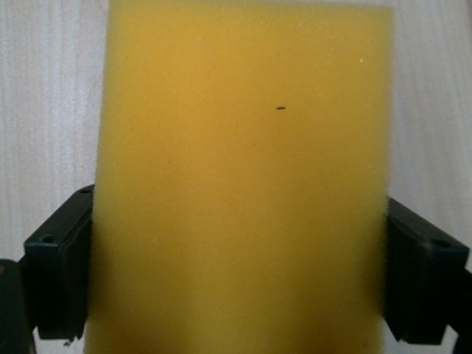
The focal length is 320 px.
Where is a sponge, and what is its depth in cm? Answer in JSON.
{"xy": [244, 185], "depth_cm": 6.2}
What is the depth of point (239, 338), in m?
0.063
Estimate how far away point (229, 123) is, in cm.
6.3
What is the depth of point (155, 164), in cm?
6.3
